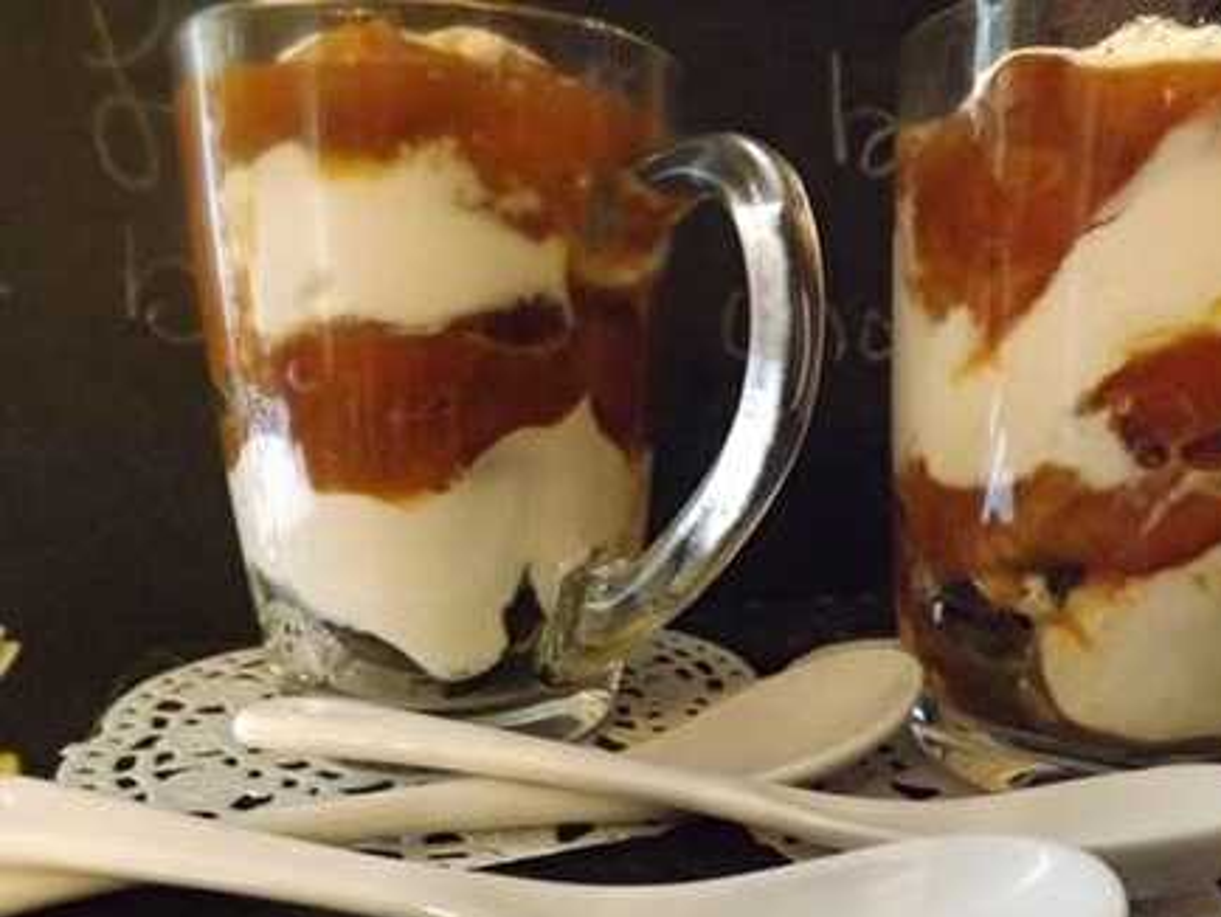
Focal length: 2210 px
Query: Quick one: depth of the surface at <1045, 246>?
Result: 0.257 metres
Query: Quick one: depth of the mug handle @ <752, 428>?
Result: 0.273 metres
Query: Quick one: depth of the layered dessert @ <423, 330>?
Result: 0.267 metres
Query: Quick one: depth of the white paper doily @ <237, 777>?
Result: 0.266 metres
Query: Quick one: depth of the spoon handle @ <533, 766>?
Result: 0.251 metres
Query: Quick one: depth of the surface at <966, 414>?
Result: 0.269 metres
